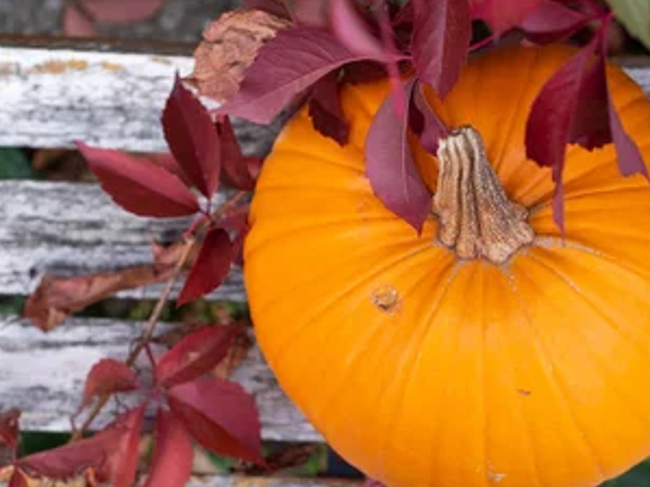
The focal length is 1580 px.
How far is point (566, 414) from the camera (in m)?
0.749
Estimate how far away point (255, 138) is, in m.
0.880
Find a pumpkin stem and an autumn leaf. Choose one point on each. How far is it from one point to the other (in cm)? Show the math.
Pumpkin stem: at (475, 203), depth ~ 70.1 cm
Autumn leaf: at (396, 159), depth ~ 67.8 cm
Offset in the image plane ~ 3.8 cm
Depth offset = 70.1 - 67.8 = 2.3 cm
Total distance = sqrt(offset in the image plane**2 + depth offset**2) = sqrt(3.8**2 + 2.3**2) = 4.4 cm
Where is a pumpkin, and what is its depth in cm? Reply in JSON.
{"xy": [492, 296], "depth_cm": 73.4}
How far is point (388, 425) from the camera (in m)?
0.764
